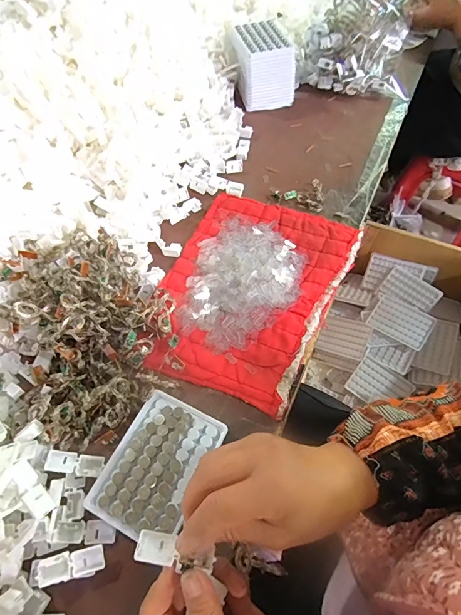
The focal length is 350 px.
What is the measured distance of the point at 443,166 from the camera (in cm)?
101.1

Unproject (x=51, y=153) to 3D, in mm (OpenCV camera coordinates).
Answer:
(-248, -214, 485)

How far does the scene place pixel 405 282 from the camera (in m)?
0.845

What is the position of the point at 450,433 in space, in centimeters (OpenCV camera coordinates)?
(18.4, 10.5, 29.2)

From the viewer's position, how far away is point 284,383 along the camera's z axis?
1.326ft

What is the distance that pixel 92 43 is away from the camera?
1.728 feet

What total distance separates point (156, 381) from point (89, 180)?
1.037ft

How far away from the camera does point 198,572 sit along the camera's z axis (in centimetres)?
24.0

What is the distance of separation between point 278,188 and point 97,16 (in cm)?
38.9

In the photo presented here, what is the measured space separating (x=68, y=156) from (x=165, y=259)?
0.642 feet

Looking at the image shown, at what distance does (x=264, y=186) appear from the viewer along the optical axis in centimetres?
57.9

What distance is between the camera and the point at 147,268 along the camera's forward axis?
493 mm

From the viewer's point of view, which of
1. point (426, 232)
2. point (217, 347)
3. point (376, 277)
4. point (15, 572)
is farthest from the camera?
point (426, 232)

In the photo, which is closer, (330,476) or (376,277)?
(330,476)

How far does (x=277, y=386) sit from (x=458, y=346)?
1.957ft

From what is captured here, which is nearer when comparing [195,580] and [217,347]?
[195,580]

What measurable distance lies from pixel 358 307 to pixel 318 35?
0.574 m

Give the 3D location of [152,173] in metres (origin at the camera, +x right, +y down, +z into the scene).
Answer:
(-0.121, -0.207, 0.540)

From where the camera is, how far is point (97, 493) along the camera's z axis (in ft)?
1.131

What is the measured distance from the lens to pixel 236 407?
1.306 feet

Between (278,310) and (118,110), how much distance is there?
38.6 centimetres

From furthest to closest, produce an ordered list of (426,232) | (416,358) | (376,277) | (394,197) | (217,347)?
(426,232), (394,197), (376,277), (416,358), (217,347)

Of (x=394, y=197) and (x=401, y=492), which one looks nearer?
(x=401, y=492)
